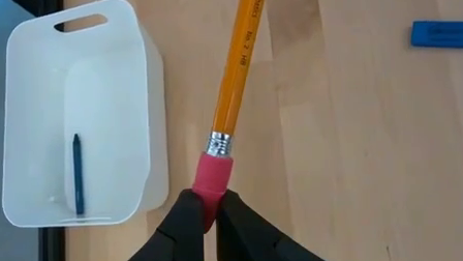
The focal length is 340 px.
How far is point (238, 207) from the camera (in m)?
0.09
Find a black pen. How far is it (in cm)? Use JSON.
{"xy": [80, 204], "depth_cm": 36.0}
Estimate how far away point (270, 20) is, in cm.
33.1
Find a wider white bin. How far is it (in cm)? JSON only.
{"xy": [84, 75], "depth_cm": 38.7}
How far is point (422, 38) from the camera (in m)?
0.28
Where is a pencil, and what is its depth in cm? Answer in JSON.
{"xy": [215, 163], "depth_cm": 10.0}
